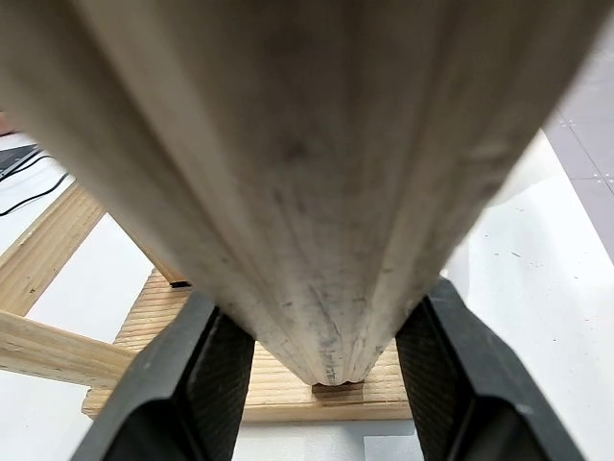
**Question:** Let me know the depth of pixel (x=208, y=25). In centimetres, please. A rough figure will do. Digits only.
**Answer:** 3

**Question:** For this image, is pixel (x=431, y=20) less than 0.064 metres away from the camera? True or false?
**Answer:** True.

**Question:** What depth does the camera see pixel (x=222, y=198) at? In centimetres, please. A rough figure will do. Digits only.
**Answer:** 4

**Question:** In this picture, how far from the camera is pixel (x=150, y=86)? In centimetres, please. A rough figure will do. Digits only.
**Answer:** 3

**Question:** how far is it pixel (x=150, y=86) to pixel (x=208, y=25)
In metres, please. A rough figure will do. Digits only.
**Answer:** 0.01

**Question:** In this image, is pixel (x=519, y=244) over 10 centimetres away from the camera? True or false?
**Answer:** True.

